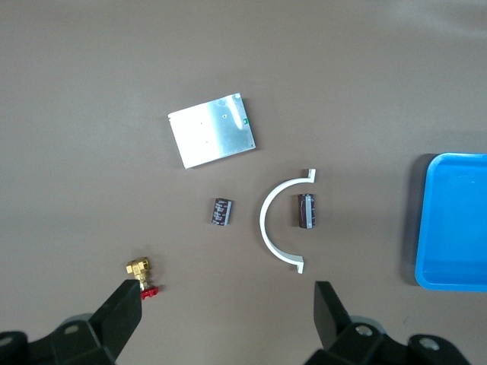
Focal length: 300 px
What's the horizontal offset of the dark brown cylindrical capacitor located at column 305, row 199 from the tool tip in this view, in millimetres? 118 millimetres to the right.
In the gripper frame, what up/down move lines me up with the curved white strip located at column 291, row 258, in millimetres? You'd move 112 millimetres down.
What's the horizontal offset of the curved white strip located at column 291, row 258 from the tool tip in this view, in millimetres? 97 millimetres to the right.
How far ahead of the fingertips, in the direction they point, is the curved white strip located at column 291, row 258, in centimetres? 38.9 centimetres or so.
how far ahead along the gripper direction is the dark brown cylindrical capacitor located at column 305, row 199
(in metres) Roughly 0.374 metres.
